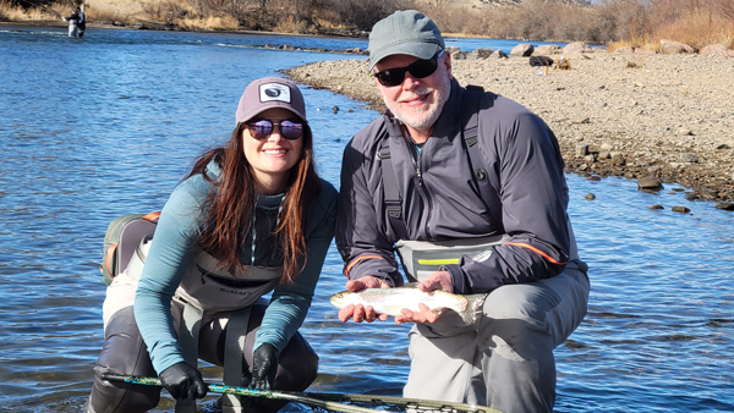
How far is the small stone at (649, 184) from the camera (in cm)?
1033.6
